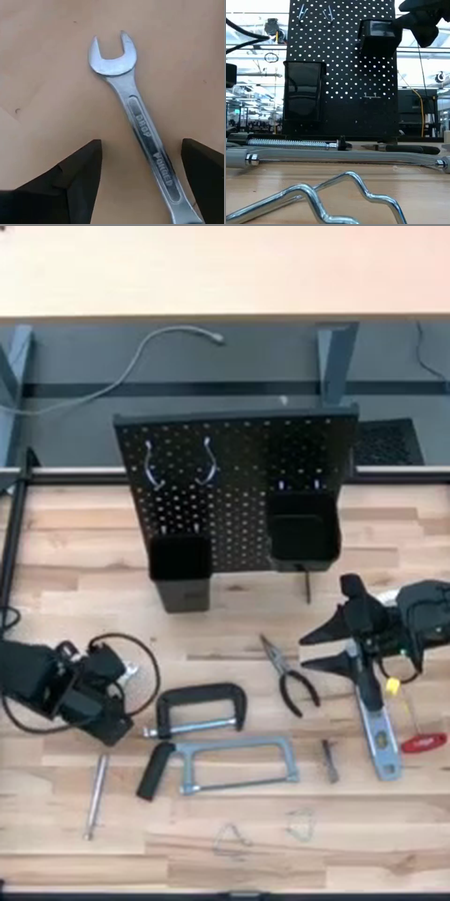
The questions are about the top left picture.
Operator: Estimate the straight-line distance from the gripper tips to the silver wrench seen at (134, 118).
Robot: 1.7 cm away.
